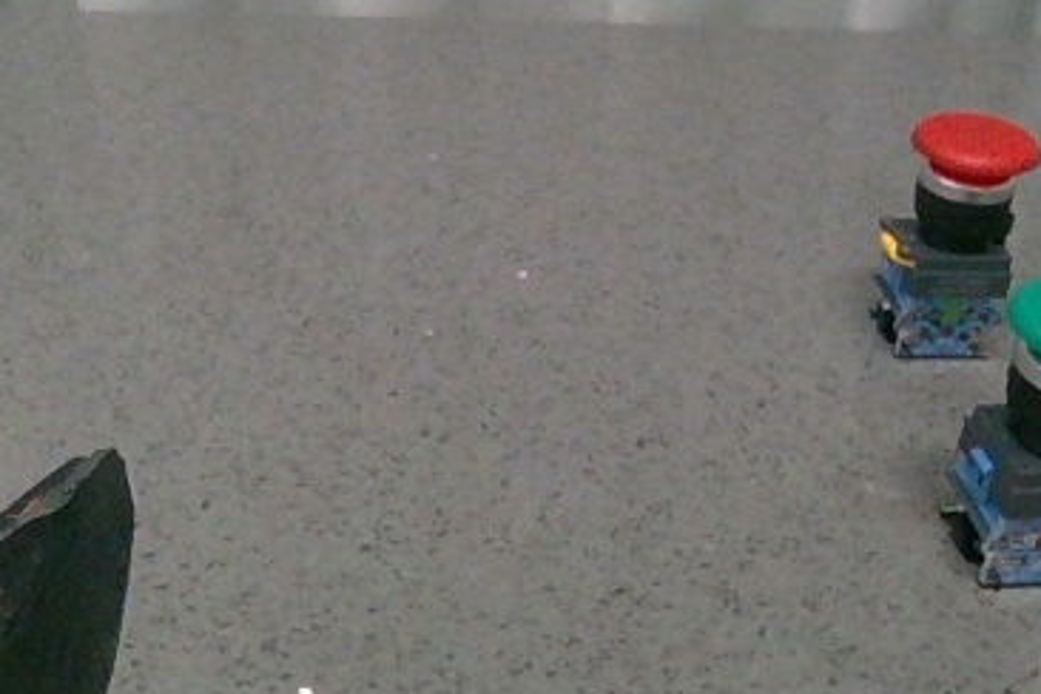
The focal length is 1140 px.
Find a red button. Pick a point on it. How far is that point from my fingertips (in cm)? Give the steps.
Where the fingertips would meet: pixel (576, 477), depth: about 10.2 cm
Red button: pixel (974, 149), depth: about 34.6 cm
Ahead = object depth - fingertip depth = 34.6 - 10.2 = 24.4 cm
Right of the fingertips: about 14.3 cm
Down from the fingertips: about -4.9 cm
Total distance = sqrt(ahead^2 + right^2 + down^2) = sqrt(24.4^2 + 14.3^2 + (-4.9)^2) = 28.7 cm
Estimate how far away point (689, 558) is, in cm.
30.0
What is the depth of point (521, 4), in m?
0.684
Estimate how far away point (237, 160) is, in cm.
50.5
